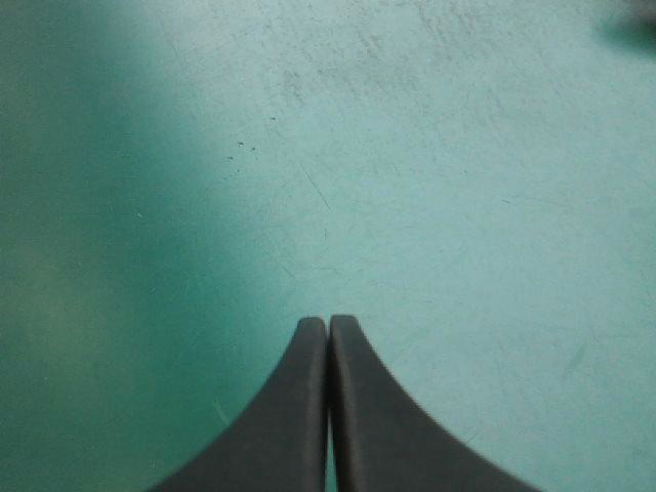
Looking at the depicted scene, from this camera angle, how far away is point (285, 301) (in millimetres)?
299

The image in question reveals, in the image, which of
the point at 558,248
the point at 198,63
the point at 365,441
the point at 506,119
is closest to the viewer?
the point at 365,441

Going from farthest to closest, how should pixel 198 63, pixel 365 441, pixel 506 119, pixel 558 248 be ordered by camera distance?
1. pixel 198 63
2. pixel 506 119
3. pixel 558 248
4. pixel 365 441

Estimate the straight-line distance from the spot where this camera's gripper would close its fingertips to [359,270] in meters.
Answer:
0.18

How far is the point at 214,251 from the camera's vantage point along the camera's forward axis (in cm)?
31.8

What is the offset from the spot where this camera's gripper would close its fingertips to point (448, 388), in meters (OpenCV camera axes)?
(0.064, 0.057, 0.148)

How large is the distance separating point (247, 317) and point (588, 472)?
0.19 metres

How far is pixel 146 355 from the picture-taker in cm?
29.0

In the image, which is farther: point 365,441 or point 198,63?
point 198,63

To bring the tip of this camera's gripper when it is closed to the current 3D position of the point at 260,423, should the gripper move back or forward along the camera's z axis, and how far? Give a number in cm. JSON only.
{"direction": "back", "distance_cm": 4.5}

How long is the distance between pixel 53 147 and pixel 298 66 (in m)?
0.19

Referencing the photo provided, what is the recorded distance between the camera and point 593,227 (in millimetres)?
304

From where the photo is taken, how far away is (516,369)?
27.0 centimetres

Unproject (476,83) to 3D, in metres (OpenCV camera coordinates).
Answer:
(0.108, -0.098, 0.364)

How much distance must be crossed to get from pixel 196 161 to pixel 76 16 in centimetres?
19.7

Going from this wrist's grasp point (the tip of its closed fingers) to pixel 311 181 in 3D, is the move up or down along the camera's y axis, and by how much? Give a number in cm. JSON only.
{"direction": "up", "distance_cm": 5.8}

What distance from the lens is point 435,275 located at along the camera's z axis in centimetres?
29.9

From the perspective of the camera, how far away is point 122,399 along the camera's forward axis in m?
0.28

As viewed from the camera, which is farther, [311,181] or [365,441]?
[311,181]

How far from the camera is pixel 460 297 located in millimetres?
291

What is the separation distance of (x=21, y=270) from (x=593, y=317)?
0.34 m

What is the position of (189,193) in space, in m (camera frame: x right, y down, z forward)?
(-0.090, -0.019, 0.340)

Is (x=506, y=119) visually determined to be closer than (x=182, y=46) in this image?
Yes

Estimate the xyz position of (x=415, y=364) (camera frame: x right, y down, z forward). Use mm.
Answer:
(50, 78, 276)

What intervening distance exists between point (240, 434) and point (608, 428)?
0.813 ft

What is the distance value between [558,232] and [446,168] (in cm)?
7.7

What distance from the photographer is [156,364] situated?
287mm
